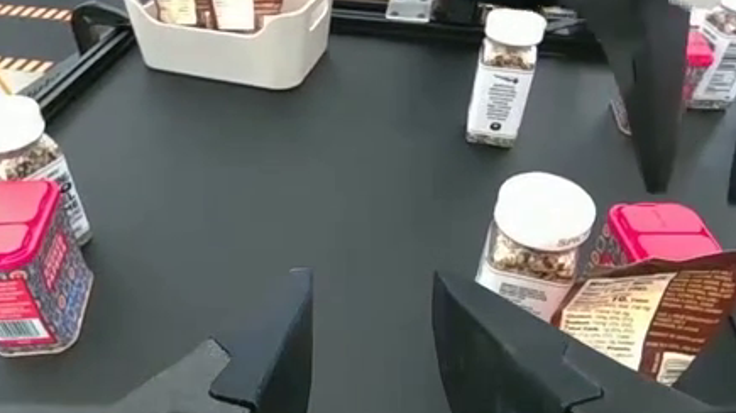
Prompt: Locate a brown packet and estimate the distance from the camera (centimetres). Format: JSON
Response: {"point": [655, 317], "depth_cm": 24.6}

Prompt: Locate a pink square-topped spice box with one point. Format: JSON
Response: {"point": [655, 229]}

